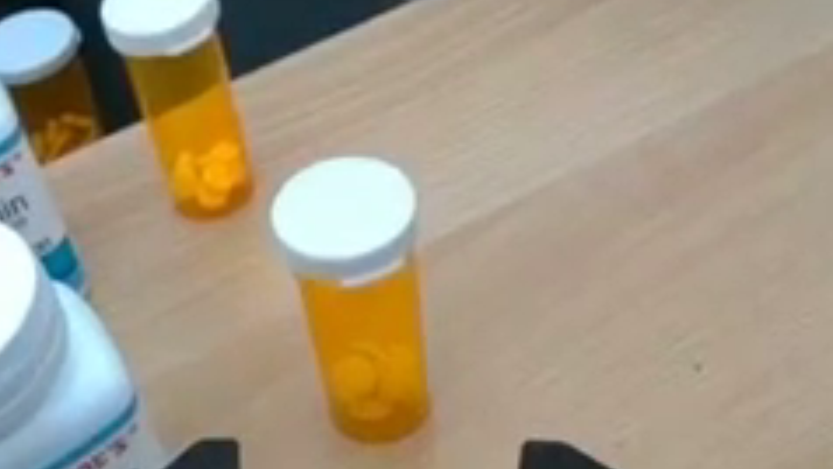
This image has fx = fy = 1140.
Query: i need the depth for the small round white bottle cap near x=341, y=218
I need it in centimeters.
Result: Roughly 20.4 centimeters from the viewpoint.
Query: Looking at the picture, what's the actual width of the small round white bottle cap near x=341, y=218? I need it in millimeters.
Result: 26 millimeters or so.
